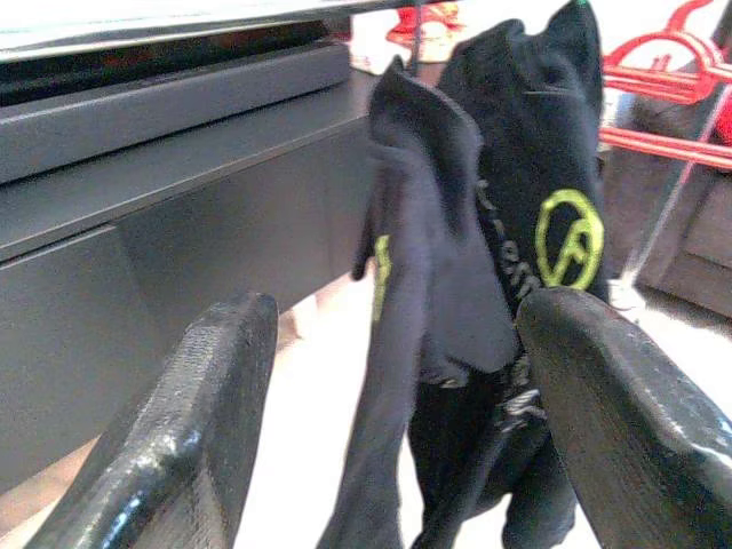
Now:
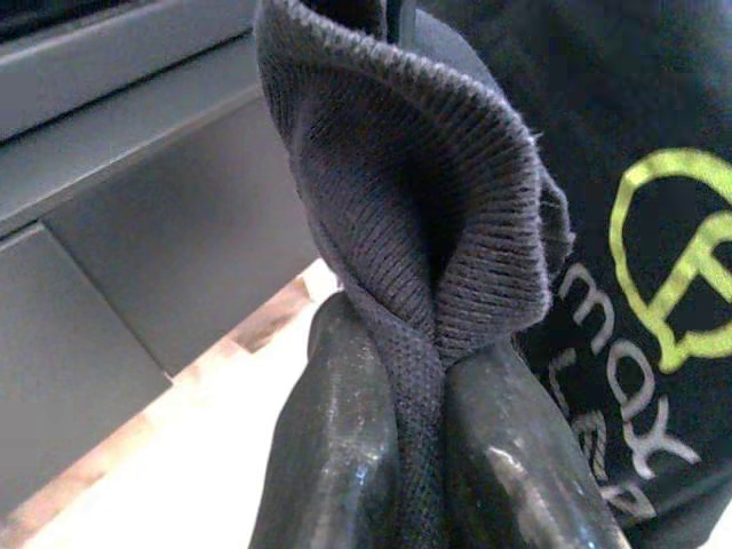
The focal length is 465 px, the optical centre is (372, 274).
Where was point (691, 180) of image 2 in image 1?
[570, 203]
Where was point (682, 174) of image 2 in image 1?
[566, 201]
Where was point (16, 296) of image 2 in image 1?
[80, 279]
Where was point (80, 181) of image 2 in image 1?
[150, 194]
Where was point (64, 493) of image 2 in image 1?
[42, 491]
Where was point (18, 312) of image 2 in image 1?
[78, 293]
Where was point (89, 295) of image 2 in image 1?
[132, 289]
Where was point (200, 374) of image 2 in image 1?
hidden
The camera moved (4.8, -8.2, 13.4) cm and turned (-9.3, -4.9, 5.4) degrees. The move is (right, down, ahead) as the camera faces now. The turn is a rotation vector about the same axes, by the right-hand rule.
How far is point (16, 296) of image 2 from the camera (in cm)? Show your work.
Same point in image 1: (80, 279)
Lens distortion: small
With the camera's turn undone = (80, 279) rotated by (9.3, 4.9, -5.4) degrees = (129, 229)
Shift in x = 129 - 16 = 113 px
Pixels from centre = 129 - 372 = -243 px
Depth = (focal length * move right - pixels from centre * move ahead) / shift = (465 * 4.8 - (-243) * 13.4) / 113 = (2232 - (-3256.2)) / 113 = 5488.2 / 113 = 48.6 cm
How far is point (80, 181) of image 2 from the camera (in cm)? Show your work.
Same point in image 1: (150, 194)
Lens distortion: small
With the camera's turn undone = (150, 194) rotated by (9.3, 4.9, -5.4) degrees = (180, 138)
Shift in x = 180 - 80 = 100 px
Pixels from centre = 180 - 372 = -192 px
Depth = (focal length * move right - pixels from centre * move ahead) / shift = (465 * 4.8 - (-192) * 13.4) / 100 = (2232 - (-2572.8)) / 100 = 4804.8 / 100 = 48.0 cm
